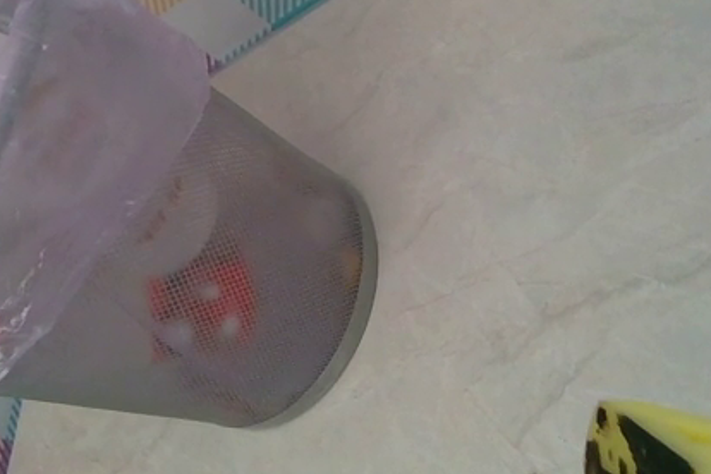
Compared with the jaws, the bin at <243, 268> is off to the left.
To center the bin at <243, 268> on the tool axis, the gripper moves 18 mm left and 148 mm down.
